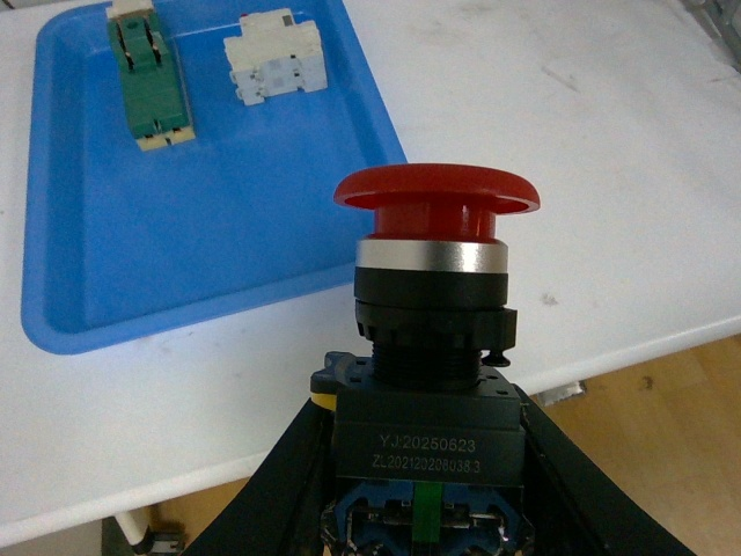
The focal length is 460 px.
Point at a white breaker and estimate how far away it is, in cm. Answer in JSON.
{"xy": [276, 58], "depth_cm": 36.5}
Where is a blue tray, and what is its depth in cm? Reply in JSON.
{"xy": [217, 225], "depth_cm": 34.1}
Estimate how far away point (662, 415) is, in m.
0.921
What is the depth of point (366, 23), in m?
0.447
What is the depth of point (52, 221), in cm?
31.1
